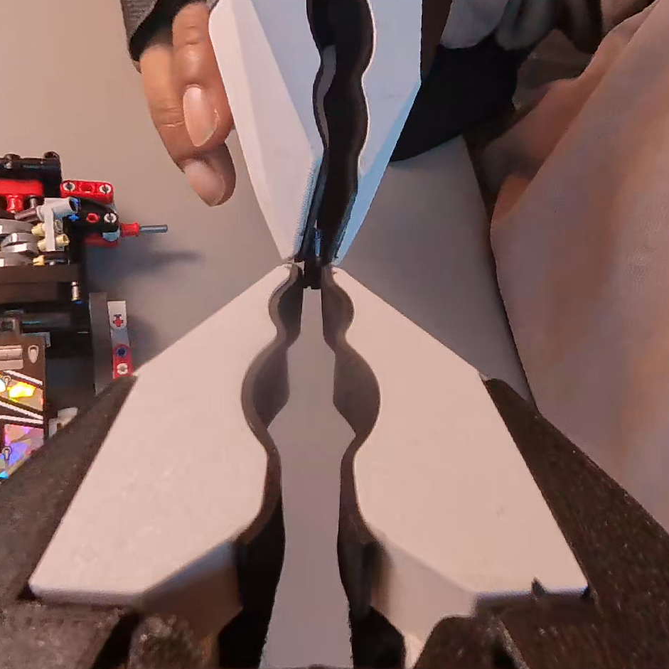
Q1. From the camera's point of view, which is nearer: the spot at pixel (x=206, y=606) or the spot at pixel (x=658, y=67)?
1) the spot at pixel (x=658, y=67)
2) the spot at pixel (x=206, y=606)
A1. 2

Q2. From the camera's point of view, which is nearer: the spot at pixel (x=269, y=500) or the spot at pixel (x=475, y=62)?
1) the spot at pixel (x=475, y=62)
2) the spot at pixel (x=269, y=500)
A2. 2

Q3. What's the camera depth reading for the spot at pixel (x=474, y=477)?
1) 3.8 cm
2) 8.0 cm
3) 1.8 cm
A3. 2

